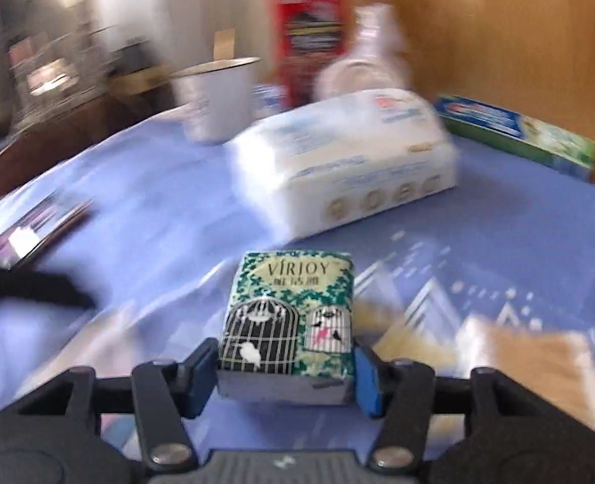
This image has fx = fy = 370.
[request] Tell me the distance between the counter @ x=140, y=216 and the small tissue pack @ x=289, y=322. (in inches) No need to be exact. Return JSON.
[reply] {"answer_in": 8}
[request] Does the small tissue pack @ x=289, y=322 fall at a range of less than 2.1 inches from the camera? Return JSON.
[reply] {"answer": false}
[request] Is the counter @ x=140, y=216 more in the foreground than the point at x=273, y=149? Return JSON.
[reply] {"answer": false}
[request] Has the point at x=281, y=273 got more than 3 inches of space between it and the camera? Return JSON.
[reply] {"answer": true}
[request] Looking at this photo, is the point at x=63, y=254 farther from the camera than the point at x=528, y=313? Return JSON.
[reply] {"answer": true}
[request] Give me the depth of the point at x=39, y=369. (in inches) No need to be exact. Return JSON.
[reply] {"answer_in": 6}
[request] Report the depth value at the point at x=318, y=213. (in inches) No need to be exact. Return JSON.
[reply] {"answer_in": 9}
[request] What is the distance between the camera and the point at x=90, y=259, in inches? No need to be exact. Return JSON.
[reply] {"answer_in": 10}
